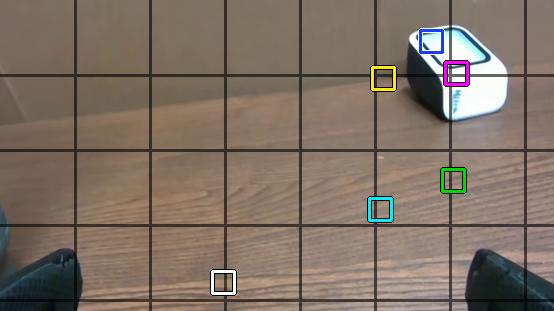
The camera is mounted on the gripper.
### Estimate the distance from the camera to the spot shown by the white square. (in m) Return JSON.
{"estimate_m": 0.304}

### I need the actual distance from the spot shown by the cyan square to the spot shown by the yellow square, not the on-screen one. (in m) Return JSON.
{"estimate_m": 0.335}

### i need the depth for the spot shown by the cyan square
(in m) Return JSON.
{"estimate_m": 0.356}

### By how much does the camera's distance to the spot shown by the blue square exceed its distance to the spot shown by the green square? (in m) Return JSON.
{"estimate_m": 0.117}

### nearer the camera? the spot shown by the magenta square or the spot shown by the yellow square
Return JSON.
{"estimate": "spot shown by the magenta square"}

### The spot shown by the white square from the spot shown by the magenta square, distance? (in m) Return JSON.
{"estimate_m": 0.369}

